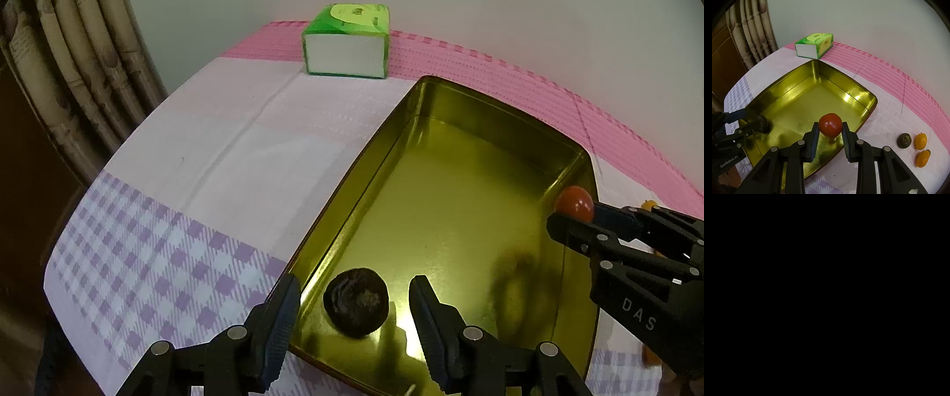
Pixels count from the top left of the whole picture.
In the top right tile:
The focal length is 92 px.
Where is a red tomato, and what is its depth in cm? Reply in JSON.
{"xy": [830, 125], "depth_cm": 10.5}
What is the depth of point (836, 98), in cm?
19.9
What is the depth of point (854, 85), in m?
0.17
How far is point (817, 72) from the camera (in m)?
0.23
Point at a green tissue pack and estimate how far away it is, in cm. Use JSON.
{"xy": [814, 44], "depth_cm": 24.5}
